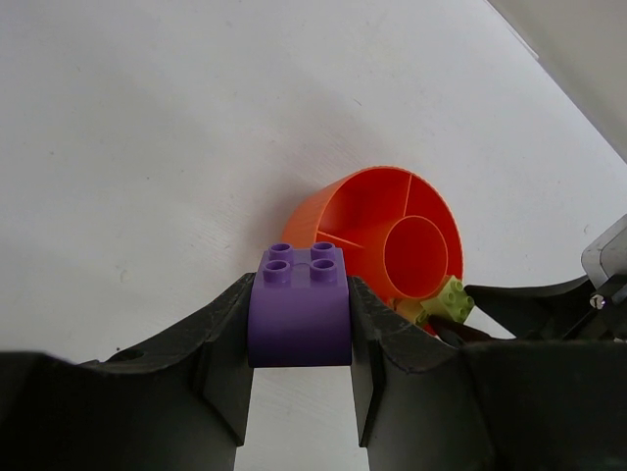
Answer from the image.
> how far away is the spot at (34, 23) from the camera in this shot
Use a full sentence.
From where the picture was taken, the spot at (34, 23) is about 285 mm away.
> how far away is the spot at (222, 15) from the camera in this shot
Use a full sentence.
From where the picture was taken, the spot at (222, 15) is about 353 mm away.
> how far away is the spot at (183, 292) from the camera in this shot
Use a full sentence.
From where the picture was taken, the spot at (183, 292) is about 316 mm away.
> how far away is the spot at (324, 402) from the camera in this shot
Use a full sentence.
From where the picture was taken, the spot at (324, 402) is about 366 mm away.
> how far away is the spot at (571, 60) from the camera in this shot
Use a full sentence.
From where the picture was taken, the spot at (571, 60) is about 592 mm away.
> how far away is the spot at (248, 66) from the camera in this shot
Use a full sentence.
From where the picture was taken, the spot at (248, 66) is about 360 mm away.
